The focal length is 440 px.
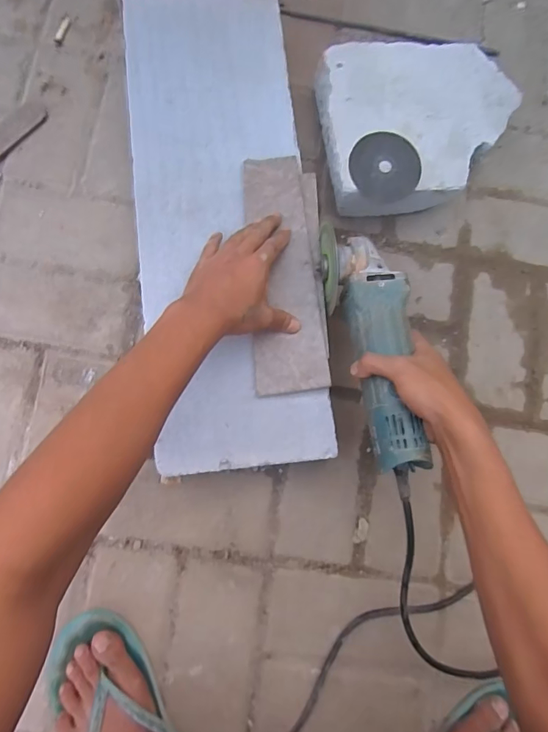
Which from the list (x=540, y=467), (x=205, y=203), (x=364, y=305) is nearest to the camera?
(x=364, y=305)

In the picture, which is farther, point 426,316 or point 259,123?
point 426,316

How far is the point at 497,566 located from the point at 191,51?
635 mm

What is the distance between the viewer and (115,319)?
561 millimetres

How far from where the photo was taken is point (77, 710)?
18.30 inches

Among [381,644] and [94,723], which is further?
[381,644]

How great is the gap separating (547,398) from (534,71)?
469 millimetres

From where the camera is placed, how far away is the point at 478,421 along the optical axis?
1.231 feet

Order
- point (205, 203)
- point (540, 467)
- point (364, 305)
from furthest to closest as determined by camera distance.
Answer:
point (540, 467)
point (205, 203)
point (364, 305)

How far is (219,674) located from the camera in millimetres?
509

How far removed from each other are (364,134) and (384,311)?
0.804 feet

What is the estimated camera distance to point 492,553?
34.8 cm

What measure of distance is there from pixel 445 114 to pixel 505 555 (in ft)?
1.644

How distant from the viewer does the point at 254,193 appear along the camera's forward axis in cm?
50.6

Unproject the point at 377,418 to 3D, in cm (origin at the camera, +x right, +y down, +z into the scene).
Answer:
(10.1, 5.2, 43.0)

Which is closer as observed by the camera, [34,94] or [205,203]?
[205,203]

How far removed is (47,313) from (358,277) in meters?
0.386

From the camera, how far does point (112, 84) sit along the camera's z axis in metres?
0.597

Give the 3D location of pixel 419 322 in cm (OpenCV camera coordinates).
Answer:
(19.3, -5.8, 58.5)

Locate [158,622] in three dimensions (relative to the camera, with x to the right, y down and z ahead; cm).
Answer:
(-13.5, 29.9, 51.4)

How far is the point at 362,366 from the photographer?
1.405 ft

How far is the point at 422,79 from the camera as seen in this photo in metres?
0.539

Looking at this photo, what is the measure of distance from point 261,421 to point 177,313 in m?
0.165
